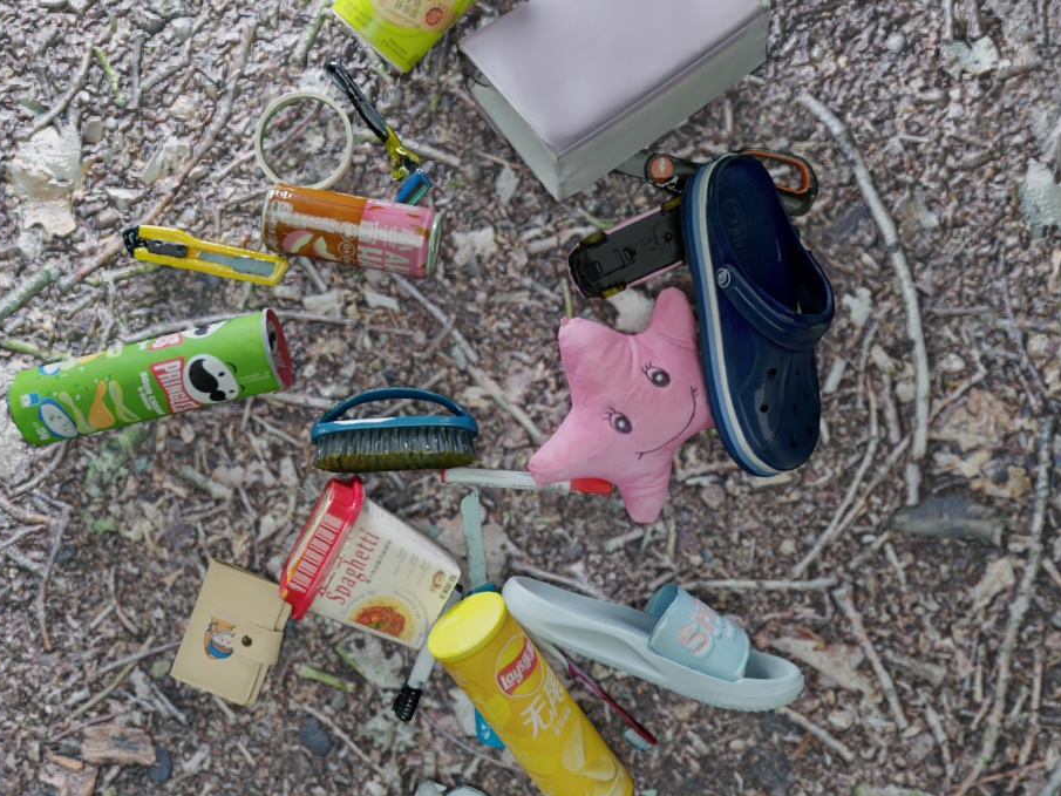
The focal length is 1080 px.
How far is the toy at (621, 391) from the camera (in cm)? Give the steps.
Edges: (656, 297), (656, 519)
Real span across the view ≈ 18.0 cm
Span in the image = 519 - 297 = 222 px
Distance = focal length · real span / span in the image = 1080 · 18.0 / 222 = 87.6 cm
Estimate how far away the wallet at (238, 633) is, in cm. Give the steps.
Edges: (256, 575), (212, 695)
Real span across the view ≈ 11.4 cm
Span in the image = √((256 - 212)² + (695 - 575)²) = 128 px
Distance = focal length · real span / span in the image = 1080 · 11.4 / 128 = 96.2 cm
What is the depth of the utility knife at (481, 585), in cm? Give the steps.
Edges: (474, 489), (490, 745)
Real span across the view ≈ 22.2 cm
Span in the image = √((490 - 474)² + (745 - 489)²) = 256 px
Distance = focal length · real span / span in the image = 1080 · 22.2 / 256 = 93.7 cm
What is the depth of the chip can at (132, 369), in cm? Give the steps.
Edges: (10, 416), (287, 347)
Real span across the view ≈ 24.5 cm
Span in the image = √((287 - 10)² + (416 - 347)²) = 285 px
Distance = focal length · real span / span in the image = 1080 · 24.5 / 285 = 92.8 cm
